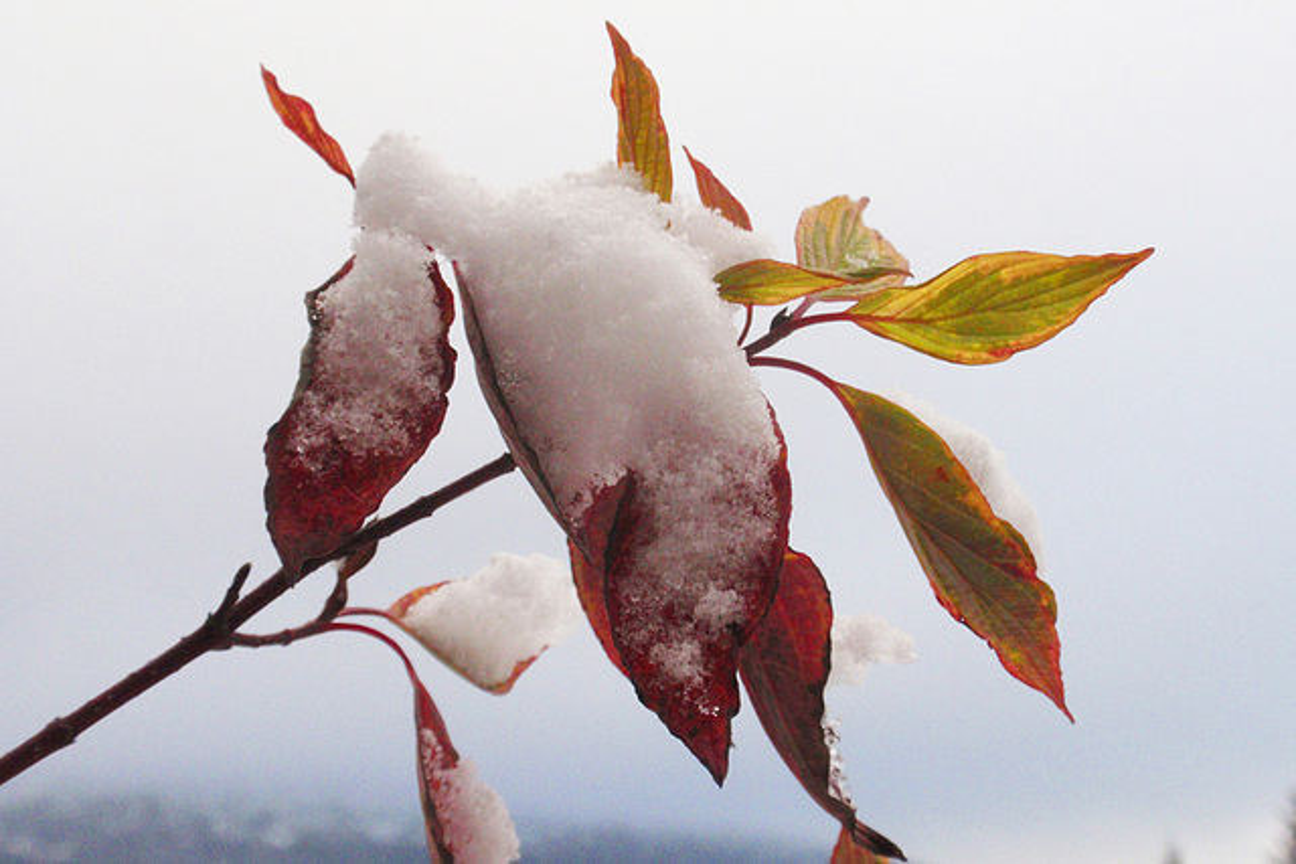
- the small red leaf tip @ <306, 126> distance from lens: 20 cm
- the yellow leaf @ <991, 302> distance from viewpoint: 21 cm
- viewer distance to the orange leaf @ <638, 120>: 21 cm
